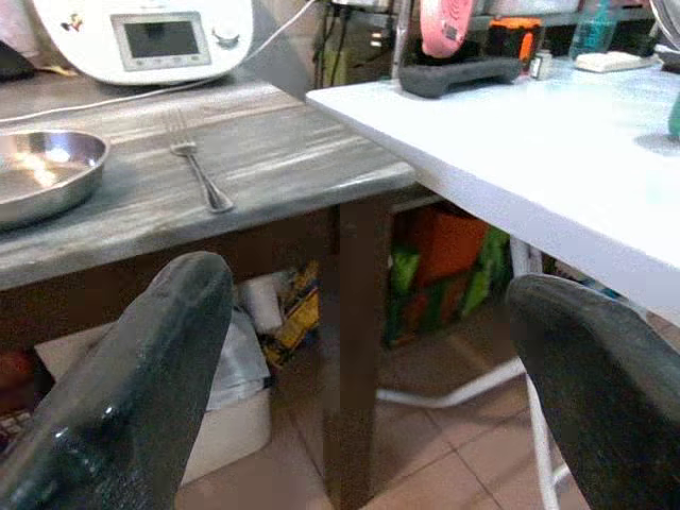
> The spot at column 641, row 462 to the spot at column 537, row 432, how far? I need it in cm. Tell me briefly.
About 74.6 centimeters, straight-line.
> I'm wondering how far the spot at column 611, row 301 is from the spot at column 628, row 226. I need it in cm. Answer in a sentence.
It's about 28.3 centimeters.
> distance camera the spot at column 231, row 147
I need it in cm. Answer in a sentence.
It's roughly 43.9 centimeters from the lens.
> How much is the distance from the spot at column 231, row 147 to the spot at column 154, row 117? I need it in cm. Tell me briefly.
Estimated: 15.4 centimeters.
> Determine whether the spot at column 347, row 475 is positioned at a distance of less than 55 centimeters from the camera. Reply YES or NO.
NO
